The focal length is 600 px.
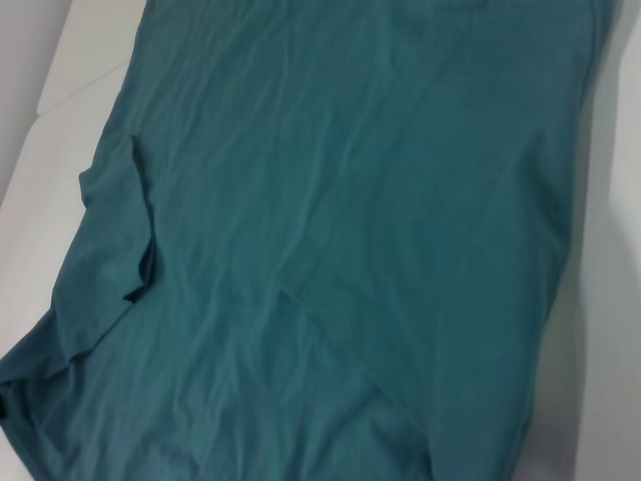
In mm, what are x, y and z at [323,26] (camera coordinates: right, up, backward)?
(-2, 141, -397)

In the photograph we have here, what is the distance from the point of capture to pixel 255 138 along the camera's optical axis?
409mm

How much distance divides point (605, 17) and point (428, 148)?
0.302 feet

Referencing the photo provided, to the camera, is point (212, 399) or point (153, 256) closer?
point (212, 399)

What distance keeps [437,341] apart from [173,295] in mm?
215

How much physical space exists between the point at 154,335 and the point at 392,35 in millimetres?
246

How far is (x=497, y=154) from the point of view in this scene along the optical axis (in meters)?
0.27

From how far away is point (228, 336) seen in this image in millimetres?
357

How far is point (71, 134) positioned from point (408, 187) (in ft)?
1.78

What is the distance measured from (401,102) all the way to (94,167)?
373mm

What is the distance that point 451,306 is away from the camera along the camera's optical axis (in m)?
0.26

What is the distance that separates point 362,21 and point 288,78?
6.4 centimetres

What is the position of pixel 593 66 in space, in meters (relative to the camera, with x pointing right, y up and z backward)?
(0.113, 0.075, -0.259)

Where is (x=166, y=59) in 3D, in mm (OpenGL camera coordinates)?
(-147, 170, -564)

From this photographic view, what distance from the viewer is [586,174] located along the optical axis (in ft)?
0.84

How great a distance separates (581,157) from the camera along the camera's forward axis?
257 millimetres

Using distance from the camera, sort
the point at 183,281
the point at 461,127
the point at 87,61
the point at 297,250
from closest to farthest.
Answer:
the point at 461,127 < the point at 297,250 < the point at 183,281 < the point at 87,61

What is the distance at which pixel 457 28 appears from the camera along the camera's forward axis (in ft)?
1.01

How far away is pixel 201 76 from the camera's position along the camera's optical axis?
49.9cm

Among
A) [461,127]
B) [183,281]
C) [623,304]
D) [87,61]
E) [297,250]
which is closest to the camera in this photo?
[623,304]

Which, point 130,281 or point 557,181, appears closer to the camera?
point 557,181

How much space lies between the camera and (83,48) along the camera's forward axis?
792 millimetres

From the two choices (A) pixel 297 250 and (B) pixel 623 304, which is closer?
(B) pixel 623 304
